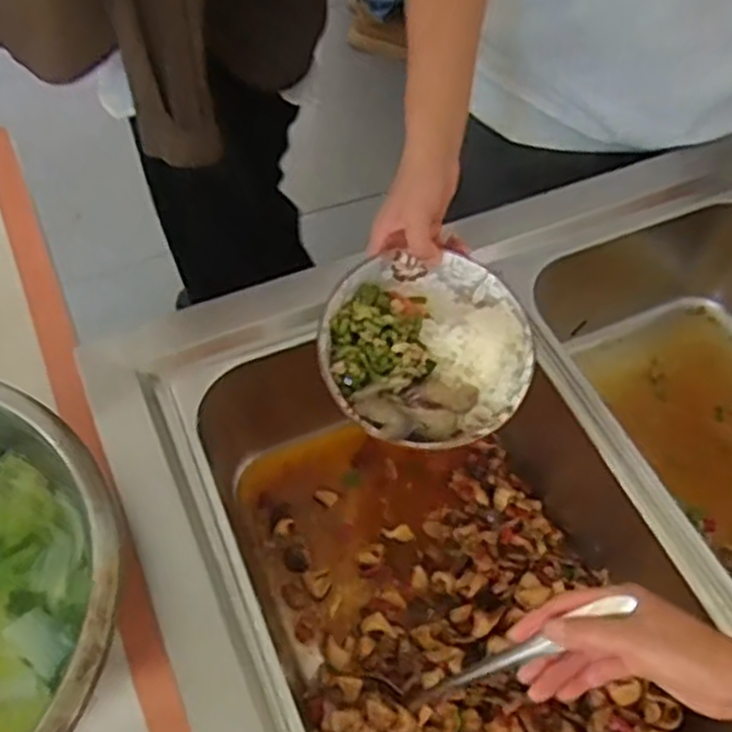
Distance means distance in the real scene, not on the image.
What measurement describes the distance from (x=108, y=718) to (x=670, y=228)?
697 mm

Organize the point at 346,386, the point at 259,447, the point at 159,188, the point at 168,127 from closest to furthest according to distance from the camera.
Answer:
the point at 346,386, the point at 259,447, the point at 168,127, the point at 159,188

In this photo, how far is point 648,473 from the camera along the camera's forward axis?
2.042ft

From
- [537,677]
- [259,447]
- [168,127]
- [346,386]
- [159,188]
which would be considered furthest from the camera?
[159,188]

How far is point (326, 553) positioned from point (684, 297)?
1.621 ft

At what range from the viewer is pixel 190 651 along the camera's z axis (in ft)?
1.775

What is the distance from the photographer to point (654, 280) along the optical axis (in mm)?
886

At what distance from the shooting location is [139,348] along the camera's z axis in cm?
69.7

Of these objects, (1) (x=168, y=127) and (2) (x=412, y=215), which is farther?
(1) (x=168, y=127)

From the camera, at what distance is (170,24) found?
30.46 inches

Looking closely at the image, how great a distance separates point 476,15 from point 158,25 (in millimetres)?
313

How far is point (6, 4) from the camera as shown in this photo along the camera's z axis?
2.749 feet

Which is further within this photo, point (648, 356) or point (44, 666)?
point (648, 356)

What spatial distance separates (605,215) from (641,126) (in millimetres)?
99

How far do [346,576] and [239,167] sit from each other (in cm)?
55.8

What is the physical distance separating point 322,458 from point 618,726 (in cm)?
35.4

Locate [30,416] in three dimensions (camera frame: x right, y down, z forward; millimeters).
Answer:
(-246, 37, 580)

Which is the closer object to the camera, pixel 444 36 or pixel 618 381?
pixel 444 36

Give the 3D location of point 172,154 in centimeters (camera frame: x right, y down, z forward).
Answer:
(-21.2, -23.1, 87.8)

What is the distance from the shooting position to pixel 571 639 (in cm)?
48.6

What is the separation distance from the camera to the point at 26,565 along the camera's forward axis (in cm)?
57.3

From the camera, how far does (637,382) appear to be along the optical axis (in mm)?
839

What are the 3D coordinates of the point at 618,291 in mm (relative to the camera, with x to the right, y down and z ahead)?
(289, -85, 906)
